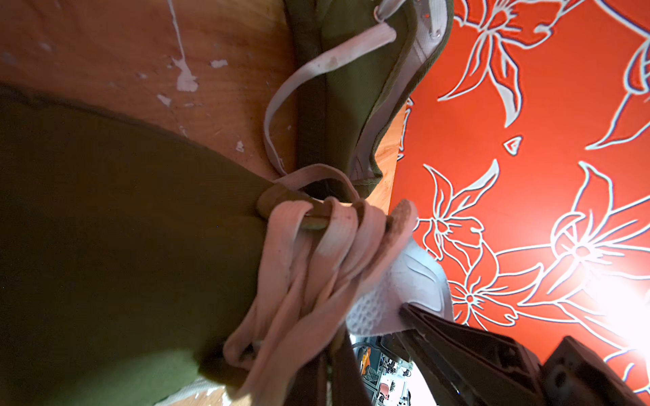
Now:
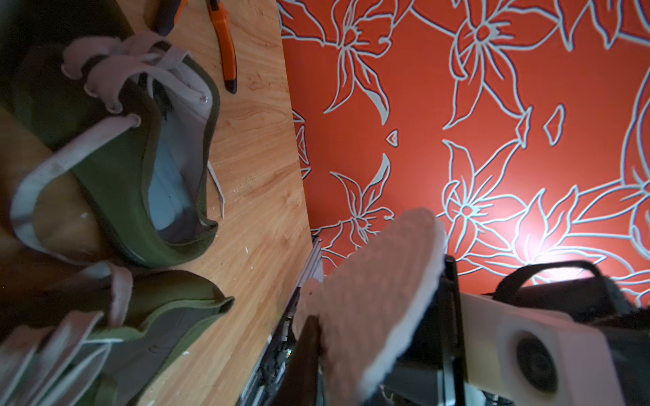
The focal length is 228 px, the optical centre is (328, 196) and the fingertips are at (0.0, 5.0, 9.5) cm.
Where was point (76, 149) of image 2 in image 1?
[355, 46]
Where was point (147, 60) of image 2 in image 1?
out of view
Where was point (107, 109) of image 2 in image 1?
[375, 17]
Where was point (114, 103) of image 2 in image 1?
[390, 10]
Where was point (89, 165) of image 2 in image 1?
[342, 73]
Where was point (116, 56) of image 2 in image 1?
out of view
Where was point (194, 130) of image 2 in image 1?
[407, 71]
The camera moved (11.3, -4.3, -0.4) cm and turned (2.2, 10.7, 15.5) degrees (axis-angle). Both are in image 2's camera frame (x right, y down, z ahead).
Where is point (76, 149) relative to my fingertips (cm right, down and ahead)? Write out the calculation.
Match in image 1: (355, 46)
Lens distortion: small
Corrected for the turn = (355, 46) rotated by (-2.2, -10.7, -15.5) degrees = (273, 60)
Disparity in x = 273 - 76 = 197 px
Pixels from centre = 273 - 328 = -55 px
Depth = (focal length × move right - pixels from centre × move ahead) / disparity = (228 × 11.3 - (-55) × (-0.4)) / 197 = (2576.4 - 22) / 197 = 2554.4 / 197 = 13.0 cm
Right of the camera ≈ -14.4 cm
Down from the camera ≈ -2.5 cm
From the fingertips = (right, down, depth) - fingertips = (-14.4, -2.5, 13.0) - (0.0, 5.0, 9.5) = (-14.4, -7.5, 3.5) cm
Between the fingers? no
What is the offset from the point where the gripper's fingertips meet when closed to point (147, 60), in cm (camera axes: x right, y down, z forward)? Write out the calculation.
Match in image 1: out of view, so can't triangulate
Depth ≈ 14.2 cm
Right of the camera ≈ -11.3 cm
Down from the camera ≈ -8.0 cm
From the fingertips = (right, down, depth) - fingertips = (-11.3, -8.0, 14.2) - (0.0, 5.0, 9.5) = (-11.3, -13.0, 4.7) cm
Between the fingers? no
